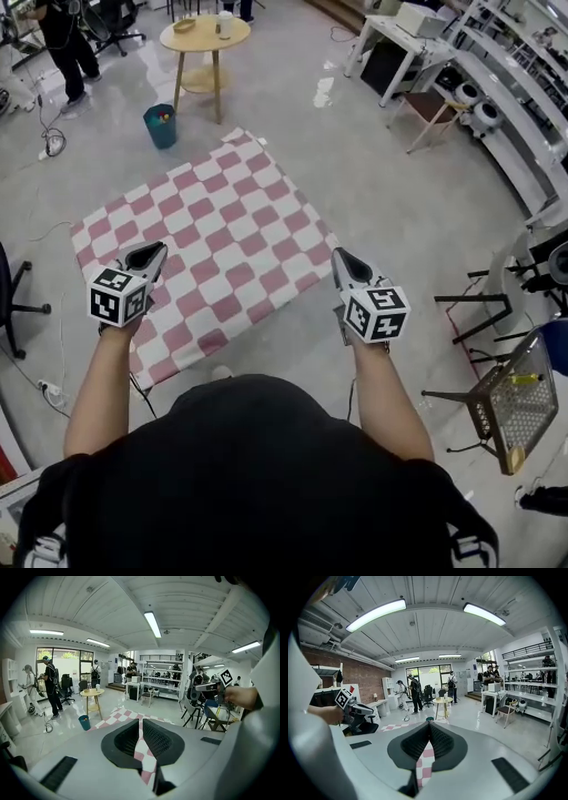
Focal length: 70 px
greater camera distance (the spot at (420, 655), the spot at (424, 637))	The spot at (420, 655).
the spot at (405, 712) distance from lens	326cm.
which nearer the spot at (390, 701) vs the spot at (479, 672)	The spot at (390, 701).
farthest of the spot at (379, 705) and the spot at (472, 665)	The spot at (472, 665).
Euclidean distance the spot at (390, 701) to the spot at (472, 665)	718cm.
the spot at (405, 712) to the spot at (420, 655) straight line	350cm.
